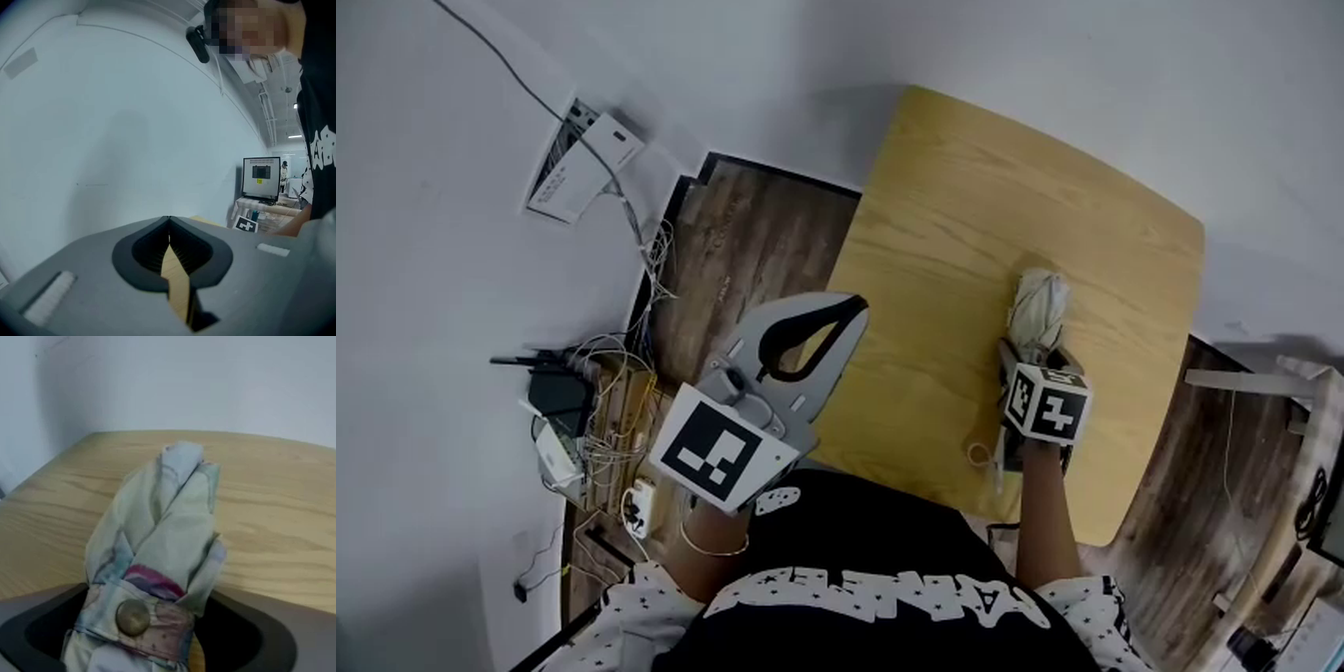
[INFO] the surface at (123,628) distance from viewpoint (cm): 5.2
[INFO] the surface at (107,374) or the surface at (8,565) farther away: surface at (107,374)
[INFO] range to the surface at (252,380) (cm): 25.6
[INFO] the surface at (92,460)/the surface at (93,437) farther from lens: surface at (93,437)
